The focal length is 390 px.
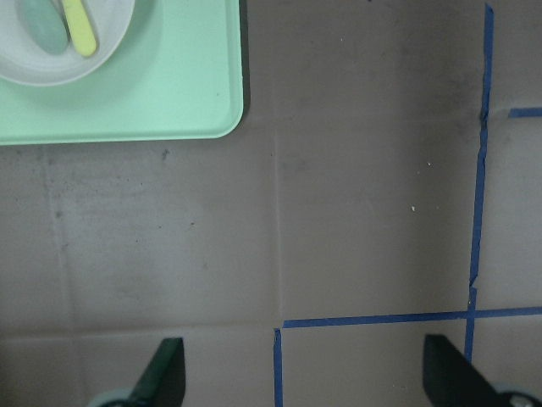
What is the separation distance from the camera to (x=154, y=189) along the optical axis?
1.432 feet

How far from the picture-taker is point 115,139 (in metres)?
0.419

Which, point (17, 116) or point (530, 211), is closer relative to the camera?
point (17, 116)

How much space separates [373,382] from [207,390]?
0.210 meters

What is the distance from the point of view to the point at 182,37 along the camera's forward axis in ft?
1.330

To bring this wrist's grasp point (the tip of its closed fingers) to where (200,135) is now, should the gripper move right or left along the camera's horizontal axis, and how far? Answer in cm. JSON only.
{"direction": "left", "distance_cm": 9.0}

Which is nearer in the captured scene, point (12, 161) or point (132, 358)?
point (12, 161)

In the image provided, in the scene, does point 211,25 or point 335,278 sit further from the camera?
point 335,278

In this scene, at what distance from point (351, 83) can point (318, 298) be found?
0.249 meters

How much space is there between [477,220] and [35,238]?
1.664 feet

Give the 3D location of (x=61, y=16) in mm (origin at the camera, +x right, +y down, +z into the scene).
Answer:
(-214, -191, 397)

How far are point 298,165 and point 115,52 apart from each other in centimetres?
22.5

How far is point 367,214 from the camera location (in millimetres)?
452

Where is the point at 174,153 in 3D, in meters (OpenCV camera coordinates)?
(-0.107, -0.056, 0.429)

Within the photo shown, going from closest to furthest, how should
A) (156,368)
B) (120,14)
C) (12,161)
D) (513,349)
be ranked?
1. (156,368)
2. (120,14)
3. (12,161)
4. (513,349)

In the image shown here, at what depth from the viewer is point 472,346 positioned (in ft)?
1.616

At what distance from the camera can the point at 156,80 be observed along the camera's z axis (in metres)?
0.413

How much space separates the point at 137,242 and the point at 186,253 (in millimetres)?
57

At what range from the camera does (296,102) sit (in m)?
0.423

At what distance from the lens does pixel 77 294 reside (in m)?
0.458

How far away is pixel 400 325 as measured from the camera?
0.482 metres

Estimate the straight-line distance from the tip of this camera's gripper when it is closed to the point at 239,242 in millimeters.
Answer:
297

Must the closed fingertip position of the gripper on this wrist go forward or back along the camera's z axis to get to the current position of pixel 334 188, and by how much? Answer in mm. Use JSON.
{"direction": "forward", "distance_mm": 284}

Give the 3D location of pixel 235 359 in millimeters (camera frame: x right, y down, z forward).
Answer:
(-46, 190, 484)

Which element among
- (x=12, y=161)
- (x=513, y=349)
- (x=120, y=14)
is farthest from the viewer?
(x=513, y=349)

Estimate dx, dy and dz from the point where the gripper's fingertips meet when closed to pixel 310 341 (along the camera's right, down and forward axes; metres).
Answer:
(0.035, 0.110, 0.322)

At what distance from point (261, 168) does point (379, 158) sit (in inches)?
5.23
